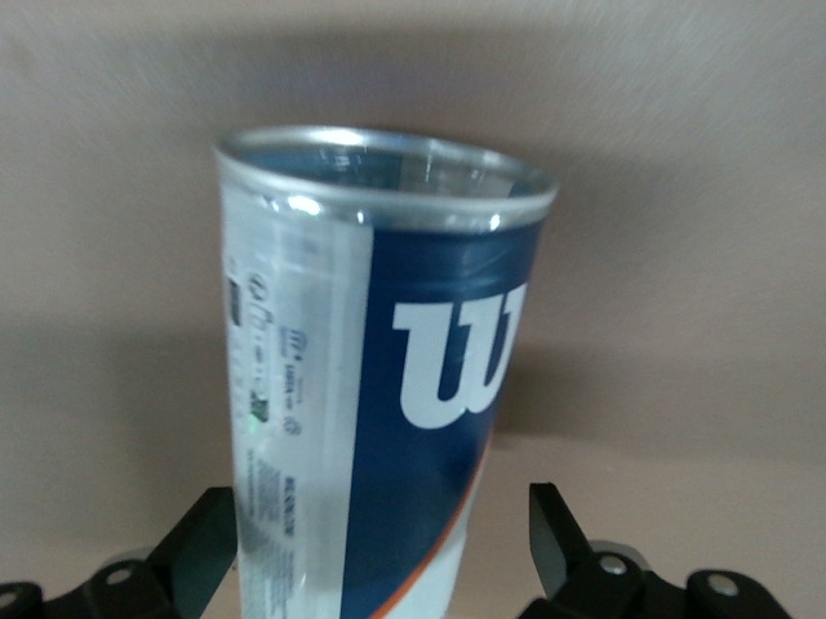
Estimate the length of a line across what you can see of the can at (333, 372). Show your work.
Actual span ≈ 6.6 cm
Edge pixels: (229, 372), (505, 372)
Span in the image = 505 - 229 = 276 px
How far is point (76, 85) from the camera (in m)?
0.151
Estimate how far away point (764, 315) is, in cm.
15.3
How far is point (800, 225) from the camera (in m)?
0.140
